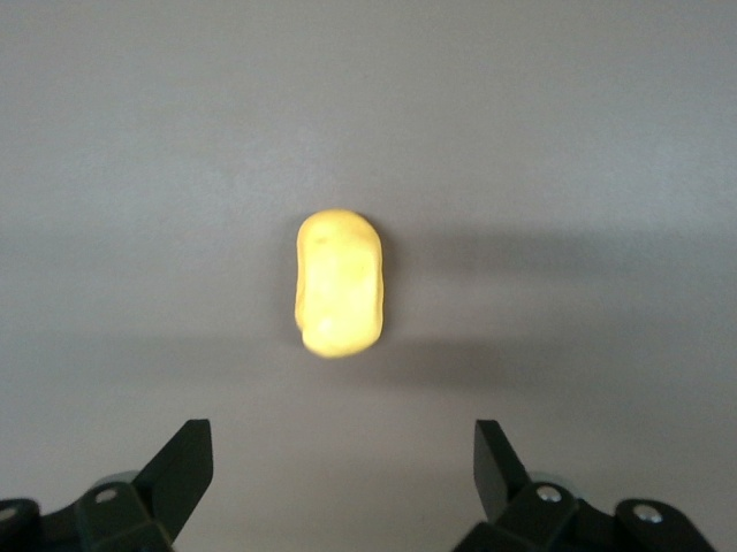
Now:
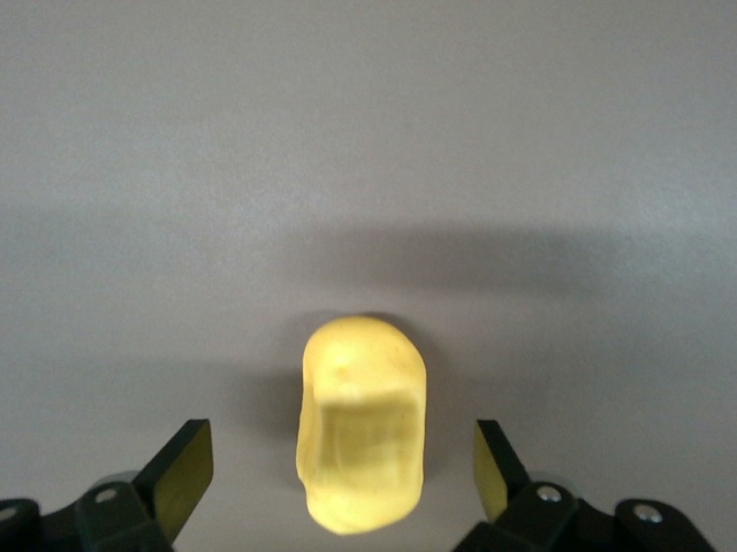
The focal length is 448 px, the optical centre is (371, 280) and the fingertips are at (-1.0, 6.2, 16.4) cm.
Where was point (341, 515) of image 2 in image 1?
[327, 338]
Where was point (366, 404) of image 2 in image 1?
[337, 258]
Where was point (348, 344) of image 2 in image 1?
[325, 222]
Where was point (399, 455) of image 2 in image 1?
[360, 299]
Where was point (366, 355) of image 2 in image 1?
[337, 228]
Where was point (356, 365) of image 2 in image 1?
[330, 235]
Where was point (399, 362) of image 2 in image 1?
[359, 233]
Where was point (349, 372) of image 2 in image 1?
[326, 239]
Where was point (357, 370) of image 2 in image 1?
[331, 238]
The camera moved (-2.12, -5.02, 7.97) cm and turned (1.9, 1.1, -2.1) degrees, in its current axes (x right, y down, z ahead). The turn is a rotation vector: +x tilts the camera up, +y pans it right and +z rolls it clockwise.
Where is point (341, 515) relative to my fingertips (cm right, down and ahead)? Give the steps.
In image 1: (327, 338)
Lens distortion: small
Corrected for the turn = (327, 338) rotated by (-1.9, -1.1, 2.1) degrees = (316, 351)
Parallax in y = 351 - 515 = -164 px
Pixels from centre = 351 - 280 = 71 px
Depth = (focal length * move down - pixels from centre * move ahead) / parallax = (448 * (-5.02) - 71 * 7.97) / (-164) = (-2248.96 - 565.87) / (-164) = -2814.83 / (-164) = 17.2 cm
Right of the camera = (x - centre x) * depth / focal length = (341 - 371) * 17.2 / 448 = -1.2 cm
Down from the camera = (y - centre y) * depth / focal length = (515 - 280) * 17.2 / 448 = 9.0 cm
From the fingertips = (right, down, depth) - fingertips = (-1.2, 9.0, 17.2) - (-1.0, 6.2, 16.4) = (-0.2, 2.8, 0.8) cm
If I closed now, would that point be between the fingertips? no
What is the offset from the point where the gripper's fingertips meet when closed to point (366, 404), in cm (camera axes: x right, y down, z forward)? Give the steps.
In image 1: (337, 258)
Lens distortion: small
Corrected for the turn = (337, 258) rotated by (-1.9, -1.1, 2.1) degrees = (329, 271)
Parallax in y = 271 - 404 = -133 px
Pixels from centre = 271 - 280 = -9 px
Depth = (focal length * move down - pixels from centre * move ahead) / parallax = (448 * (-5.02) - (-9) * 7.97) / (-133) = (-2248.96 - (-71.73)) / (-133) = -2177.23 / (-133) = 16.4 cm
Right of the camera = (x - centre x) * depth / focal length = (366 - 371) * 16.4 / 448 = -0.2 cm
Down from the camera = (y - centre y) * depth / focal length = (404 - 280) * 16.4 / 448 = 4.5 cm
From the fingertips = (right, down, depth) - fingertips = (-0.2, 4.5, 16.4) - (-1.0, 6.2, 16.4) = (0.8, -1.7, 0.0) cm
If I closed now, would that point be between the fingertips? maybe
